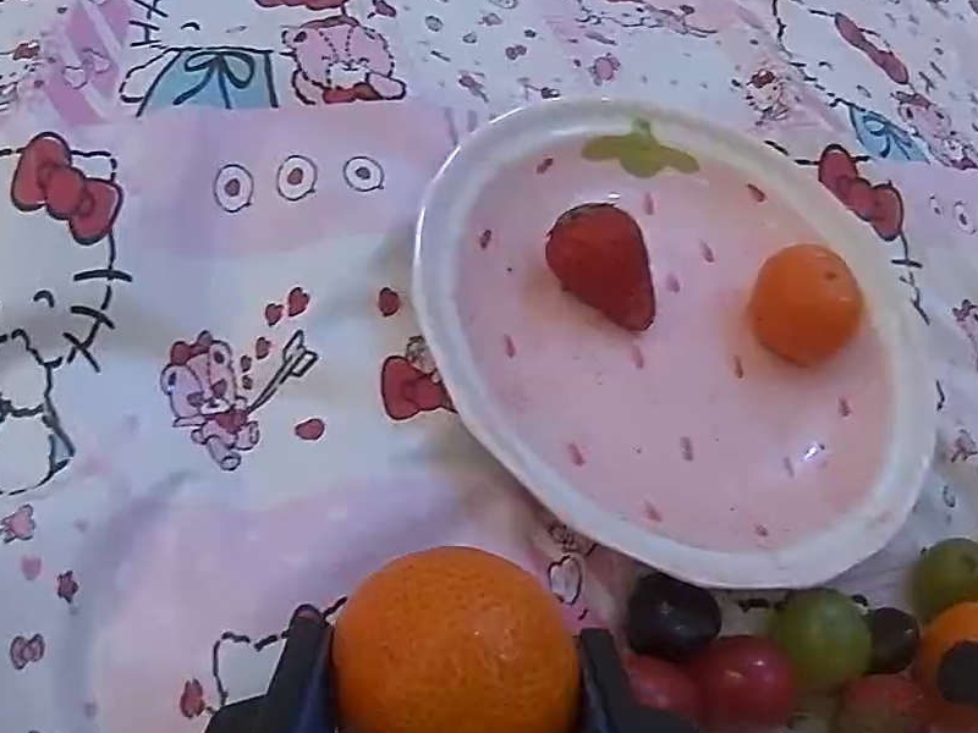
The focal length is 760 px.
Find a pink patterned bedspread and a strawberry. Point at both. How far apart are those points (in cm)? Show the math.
Pink patterned bedspread: pixel (48, 380), depth ≈ 20.5 cm
Strawberry: pixel (598, 253), depth ≈ 23.7 cm
Gap in the image plane ≈ 17.6 cm
Depth gap = 23.7 − 20.5 = 3.2 cm
Straight-line distance = √(gap in the image plane² + depth gap²) = √(17.6² + 3.2²) = 17.9 cm
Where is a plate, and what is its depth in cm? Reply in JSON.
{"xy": [679, 446], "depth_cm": 24.2}
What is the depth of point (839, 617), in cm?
19.9
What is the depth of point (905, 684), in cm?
18.2
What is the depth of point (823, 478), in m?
0.242
